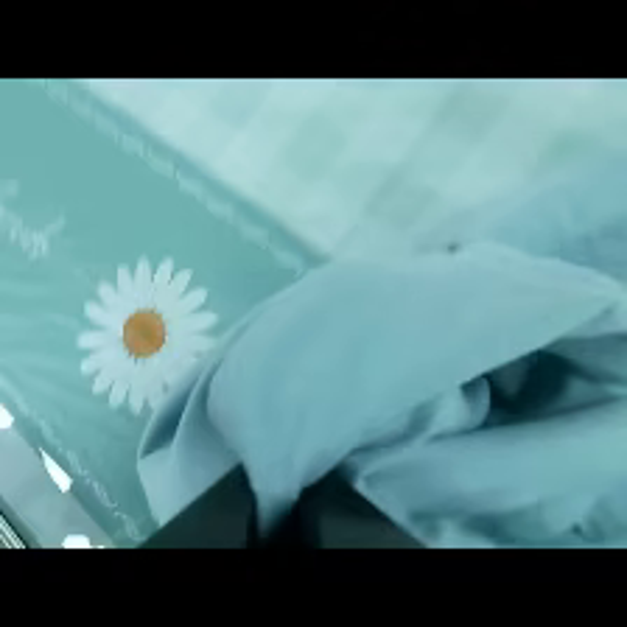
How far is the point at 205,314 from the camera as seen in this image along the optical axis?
1.575ft

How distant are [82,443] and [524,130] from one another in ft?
1.27

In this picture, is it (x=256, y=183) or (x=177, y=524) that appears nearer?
(x=177, y=524)

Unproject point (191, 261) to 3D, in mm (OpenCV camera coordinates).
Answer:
(-62, -66, 492)

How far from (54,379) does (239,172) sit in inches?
8.72

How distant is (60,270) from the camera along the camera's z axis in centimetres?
52.6

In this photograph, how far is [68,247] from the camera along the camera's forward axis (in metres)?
0.53

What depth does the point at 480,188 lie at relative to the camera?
422 mm

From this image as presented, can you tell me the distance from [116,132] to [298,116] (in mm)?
154

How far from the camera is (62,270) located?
52.5 centimetres

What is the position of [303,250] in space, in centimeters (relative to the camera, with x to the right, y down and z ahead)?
(2.3, -7.1, 46.3)

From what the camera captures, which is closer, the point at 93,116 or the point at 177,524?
the point at 177,524

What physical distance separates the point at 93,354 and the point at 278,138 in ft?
0.73

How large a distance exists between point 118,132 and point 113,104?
3.0 cm

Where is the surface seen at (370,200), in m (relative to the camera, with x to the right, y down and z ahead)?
(0.070, -0.105, 0.452)

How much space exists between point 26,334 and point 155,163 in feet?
0.57

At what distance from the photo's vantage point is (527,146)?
1.369 ft

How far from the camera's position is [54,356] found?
0.52m

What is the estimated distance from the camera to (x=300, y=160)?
49.3cm

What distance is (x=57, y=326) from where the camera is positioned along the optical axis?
1.699 ft

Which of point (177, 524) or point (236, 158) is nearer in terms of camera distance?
point (177, 524)
